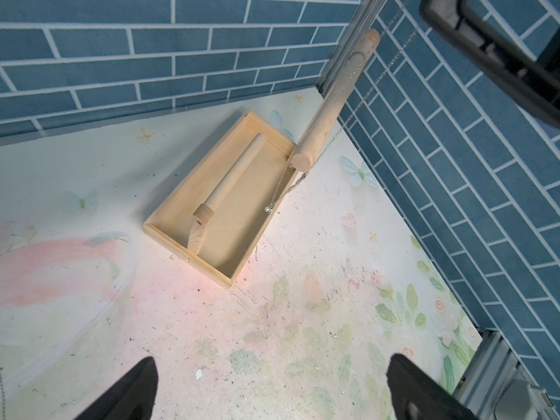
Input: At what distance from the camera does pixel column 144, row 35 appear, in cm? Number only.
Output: 35.1
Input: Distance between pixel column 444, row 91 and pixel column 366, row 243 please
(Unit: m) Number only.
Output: 0.319
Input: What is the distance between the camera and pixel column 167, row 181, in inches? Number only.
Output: 15.7
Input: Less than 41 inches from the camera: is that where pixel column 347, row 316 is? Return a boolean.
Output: true
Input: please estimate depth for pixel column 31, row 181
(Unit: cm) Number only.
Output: 32.3
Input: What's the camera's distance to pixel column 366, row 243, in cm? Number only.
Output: 51.6
